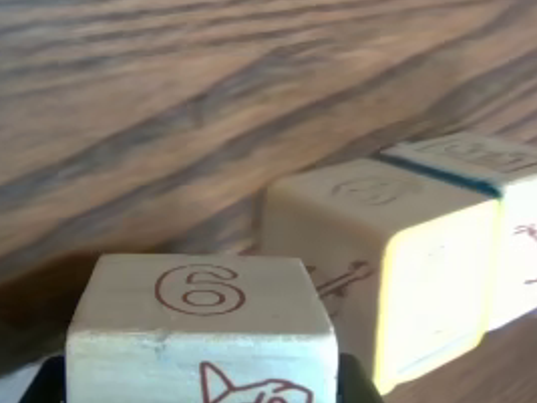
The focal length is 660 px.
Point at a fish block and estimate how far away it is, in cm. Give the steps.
Position in the image: (202, 351)
Edge pixels: (67, 388), (334, 388)
Size in pixels = 334 - 67 = 267 px
True size ~ 3.2 cm
Depth = focal length * true size / size in pixels = 660 * 3.2 / 267 = 7.9 cm
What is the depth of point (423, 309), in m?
0.108
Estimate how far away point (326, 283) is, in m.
0.112
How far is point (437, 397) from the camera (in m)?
0.178
